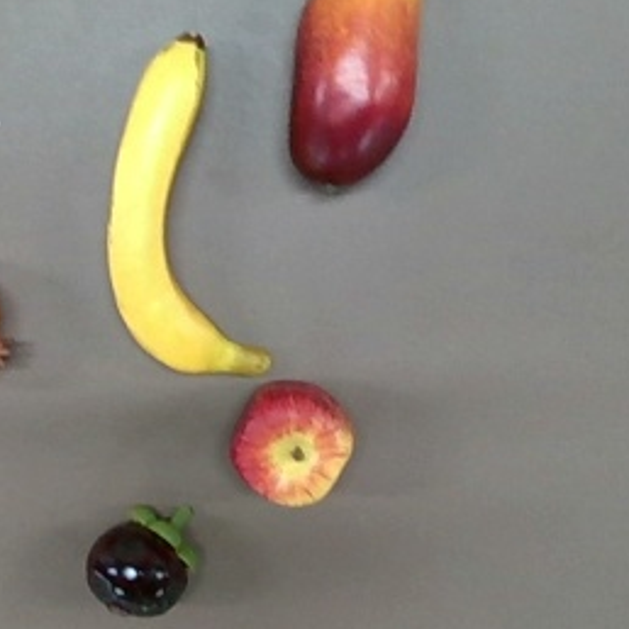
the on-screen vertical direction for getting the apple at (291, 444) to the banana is up
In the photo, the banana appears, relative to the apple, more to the left.
